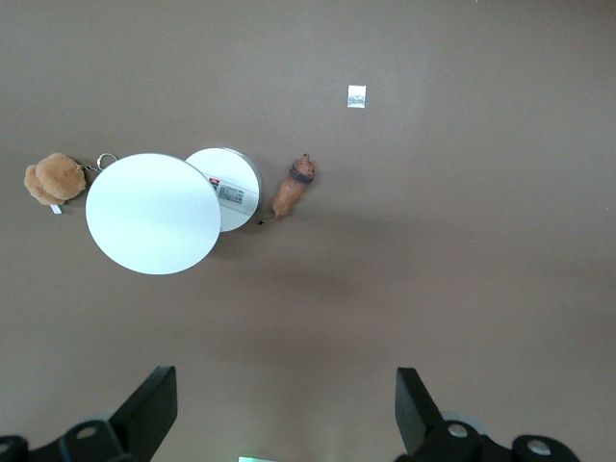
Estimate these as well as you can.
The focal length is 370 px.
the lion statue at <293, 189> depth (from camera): 19.7 in.
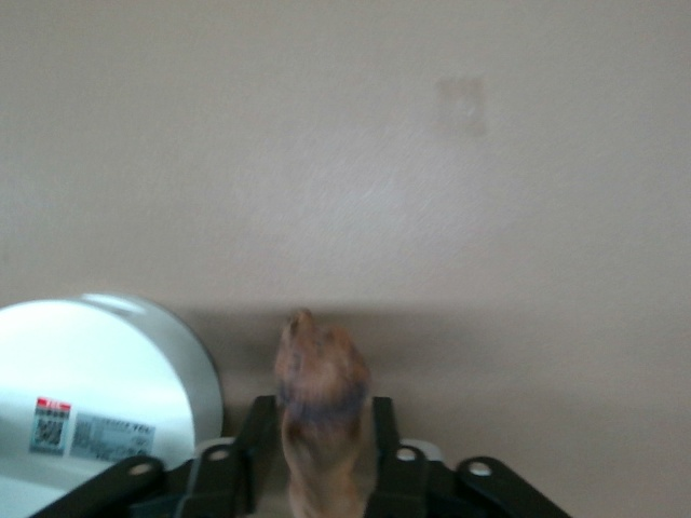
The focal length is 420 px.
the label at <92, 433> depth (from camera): 6.9 in.
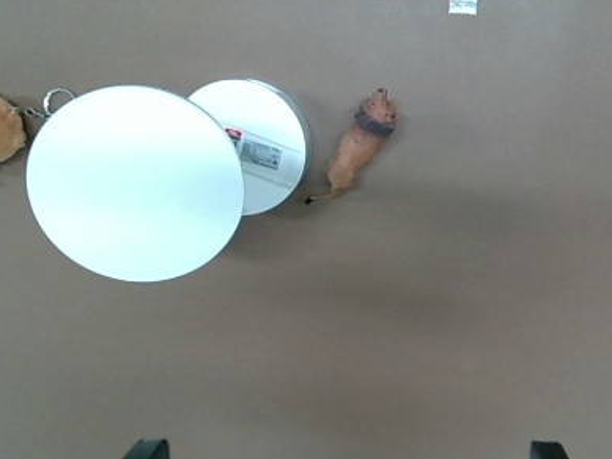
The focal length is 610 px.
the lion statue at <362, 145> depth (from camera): 19.9 in.
